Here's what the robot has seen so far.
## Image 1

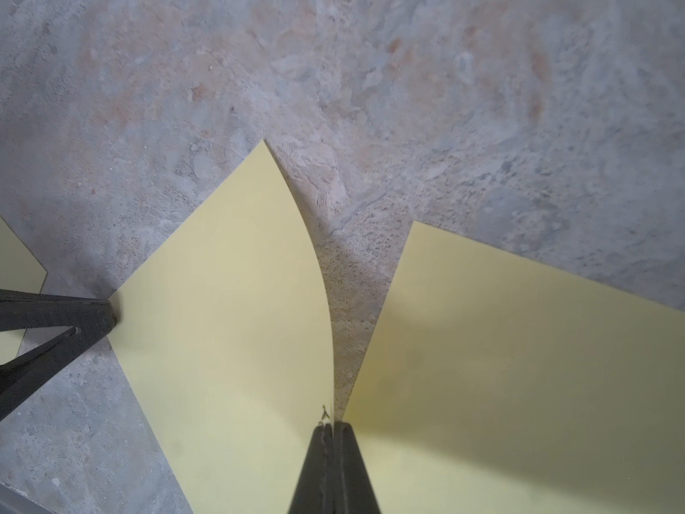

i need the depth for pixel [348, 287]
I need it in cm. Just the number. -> 12.5
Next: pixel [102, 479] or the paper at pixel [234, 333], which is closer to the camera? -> paper at pixel [234, 333]
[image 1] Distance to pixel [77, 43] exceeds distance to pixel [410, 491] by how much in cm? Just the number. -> 4.6
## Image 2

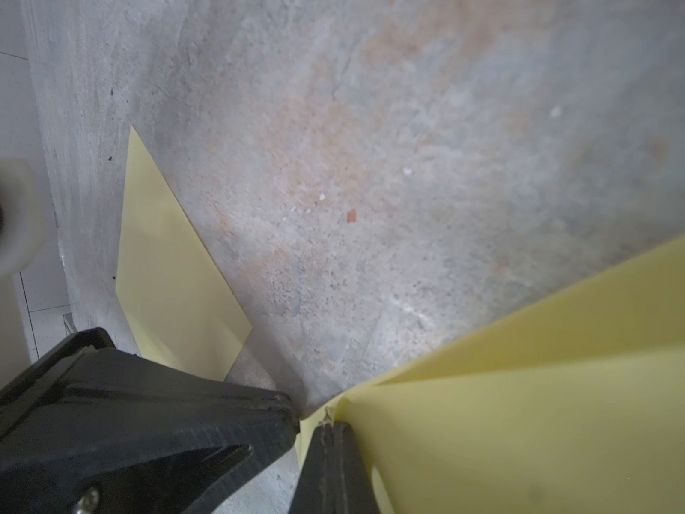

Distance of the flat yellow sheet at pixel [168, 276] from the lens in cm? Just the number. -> 17.1
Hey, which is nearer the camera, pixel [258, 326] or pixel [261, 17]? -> pixel [261, 17]
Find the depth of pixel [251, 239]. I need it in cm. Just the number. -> 11.5
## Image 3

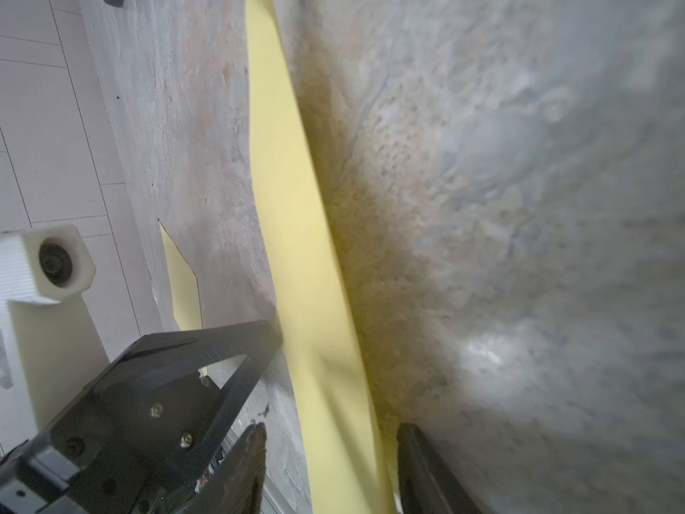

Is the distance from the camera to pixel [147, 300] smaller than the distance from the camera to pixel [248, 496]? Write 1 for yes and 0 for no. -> 0
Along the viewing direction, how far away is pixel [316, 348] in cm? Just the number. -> 11.6
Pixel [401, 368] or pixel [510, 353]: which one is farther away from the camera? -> pixel [401, 368]
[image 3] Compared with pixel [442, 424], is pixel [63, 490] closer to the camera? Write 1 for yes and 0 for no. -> 0
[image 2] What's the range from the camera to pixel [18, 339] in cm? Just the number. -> 9.9
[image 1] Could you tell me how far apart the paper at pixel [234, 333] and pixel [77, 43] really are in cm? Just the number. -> 18.2
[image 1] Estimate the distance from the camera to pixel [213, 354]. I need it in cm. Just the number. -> 14.2
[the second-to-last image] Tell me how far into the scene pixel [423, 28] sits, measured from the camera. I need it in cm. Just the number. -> 6.6
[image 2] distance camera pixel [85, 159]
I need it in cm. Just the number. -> 24.9
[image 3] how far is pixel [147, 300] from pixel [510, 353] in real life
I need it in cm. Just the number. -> 78.5
